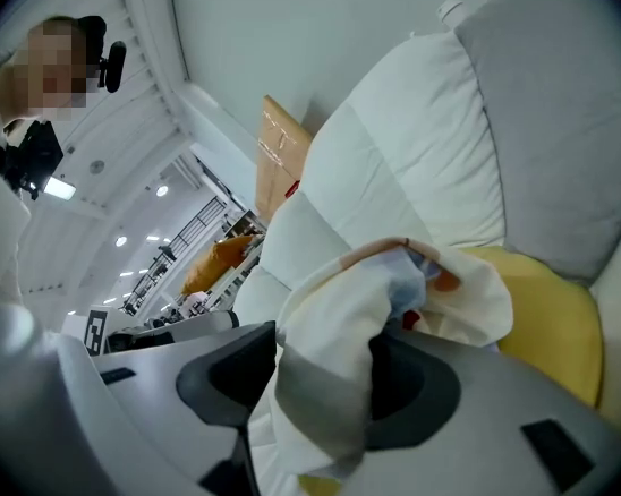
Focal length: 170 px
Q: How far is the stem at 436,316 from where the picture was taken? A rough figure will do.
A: I can't find the stem in this picture.
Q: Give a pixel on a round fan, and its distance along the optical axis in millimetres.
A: I don't see the round fan anywhere in the frame.
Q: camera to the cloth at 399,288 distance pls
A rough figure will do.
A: 79 mm.
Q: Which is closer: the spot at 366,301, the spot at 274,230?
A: The spot at 366,301.
